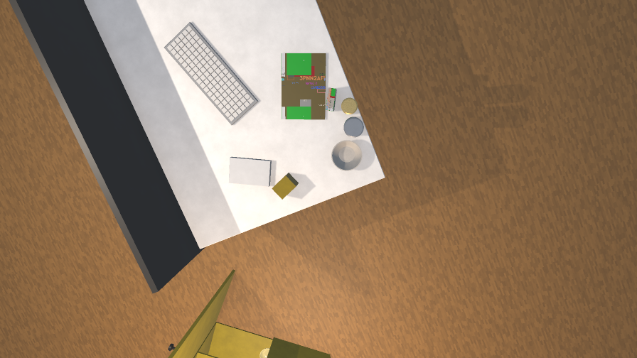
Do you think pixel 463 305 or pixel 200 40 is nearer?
pixel 200 40

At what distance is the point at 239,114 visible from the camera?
1410mm

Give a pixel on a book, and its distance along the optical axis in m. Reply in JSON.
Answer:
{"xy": [303, 86], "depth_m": 1.380}

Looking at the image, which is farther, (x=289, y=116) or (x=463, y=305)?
(x=463, y=305)

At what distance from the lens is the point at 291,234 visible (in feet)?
6.969

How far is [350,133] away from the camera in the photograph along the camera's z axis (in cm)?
128.4

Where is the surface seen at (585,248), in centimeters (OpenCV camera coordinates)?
(136.7, 35.9, 202.0)

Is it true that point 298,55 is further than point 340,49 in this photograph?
No

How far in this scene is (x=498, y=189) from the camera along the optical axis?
2003mm

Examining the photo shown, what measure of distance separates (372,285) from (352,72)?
1126mm

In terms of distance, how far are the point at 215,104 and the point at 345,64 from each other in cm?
80.3

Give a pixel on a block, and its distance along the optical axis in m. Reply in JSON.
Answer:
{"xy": [285, 185], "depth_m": 1.382}

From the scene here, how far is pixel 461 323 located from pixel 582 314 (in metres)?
0.626

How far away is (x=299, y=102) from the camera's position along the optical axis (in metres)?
1.391

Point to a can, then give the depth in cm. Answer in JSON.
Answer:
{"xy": [349, 106], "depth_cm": 125.8}

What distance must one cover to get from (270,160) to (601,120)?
5.347ft

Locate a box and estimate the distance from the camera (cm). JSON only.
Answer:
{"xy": [249, 171], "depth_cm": 143.1}

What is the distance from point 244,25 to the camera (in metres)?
1.371

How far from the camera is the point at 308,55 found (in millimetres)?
1362

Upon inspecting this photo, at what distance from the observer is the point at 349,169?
1.387 meters

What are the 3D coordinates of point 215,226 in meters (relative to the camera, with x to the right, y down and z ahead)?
(-0.391, 0.180, 1.501)
